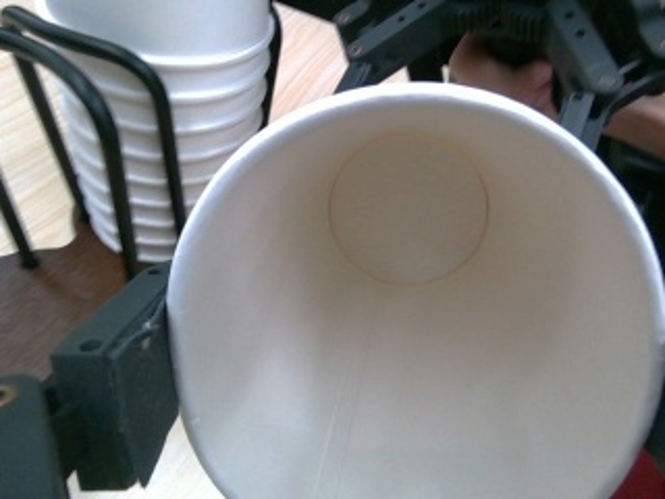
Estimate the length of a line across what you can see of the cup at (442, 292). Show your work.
True size ≈ 7.5 cm
Edges: (169, 292), (663, 292)
Size in the image = 663 - 169 = 494 px
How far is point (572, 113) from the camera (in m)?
0.15
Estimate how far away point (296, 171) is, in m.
0.09
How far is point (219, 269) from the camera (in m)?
0.08
